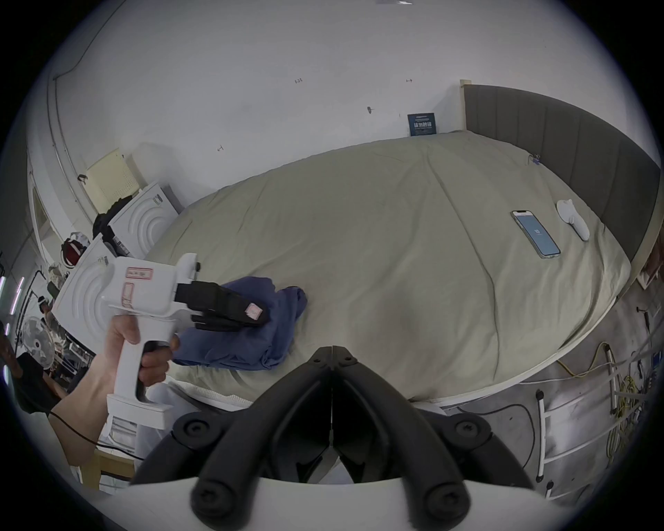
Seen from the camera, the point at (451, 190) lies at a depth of 17 inches.
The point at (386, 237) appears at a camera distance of 15 inches.
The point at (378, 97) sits 32 inches from the camera.
